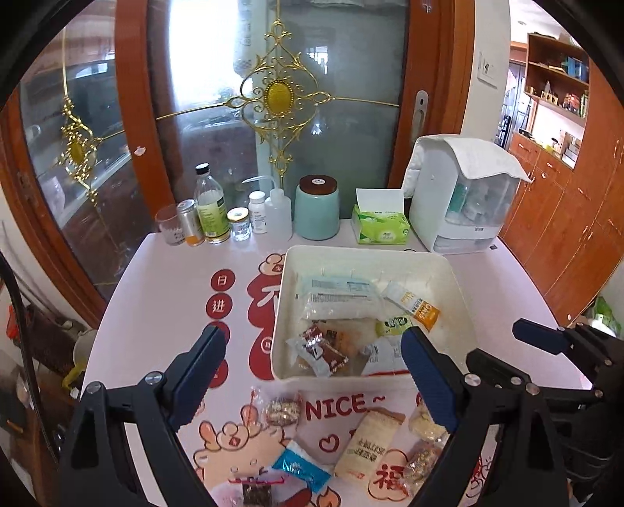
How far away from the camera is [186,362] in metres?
0.079

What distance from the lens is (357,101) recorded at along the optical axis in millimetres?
461

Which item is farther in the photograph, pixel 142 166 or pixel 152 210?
pixel 152 210

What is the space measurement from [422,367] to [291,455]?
0.266 meters

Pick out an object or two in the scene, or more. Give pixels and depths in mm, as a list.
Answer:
- pink tablecloth (164, 281): 474 mm
- blue packet (302, 468): 225 mm
- pale cracker pack (369, 445): 256 mm
- white tray (374, 254): 436 mm
- small nut bar (282, 410): 282 mm

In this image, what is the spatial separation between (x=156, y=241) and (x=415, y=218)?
715 millimetres

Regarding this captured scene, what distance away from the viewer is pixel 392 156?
0.570 m

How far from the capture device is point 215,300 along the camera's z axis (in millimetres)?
447

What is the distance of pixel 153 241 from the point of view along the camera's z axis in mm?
574

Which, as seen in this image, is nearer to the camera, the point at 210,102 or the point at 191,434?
the point at 191,434

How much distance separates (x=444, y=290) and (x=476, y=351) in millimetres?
326

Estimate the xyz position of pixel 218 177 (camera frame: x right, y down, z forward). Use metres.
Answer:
(-0.234, -0.221, 0.549)

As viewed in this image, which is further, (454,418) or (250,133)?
(250,133)

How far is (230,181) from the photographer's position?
22.16 inches

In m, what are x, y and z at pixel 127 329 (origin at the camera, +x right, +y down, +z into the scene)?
(-0.379, 0.135, 0.376)

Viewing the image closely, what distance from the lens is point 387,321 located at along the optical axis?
401 mm

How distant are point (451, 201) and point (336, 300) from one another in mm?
355

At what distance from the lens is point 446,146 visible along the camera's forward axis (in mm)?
383
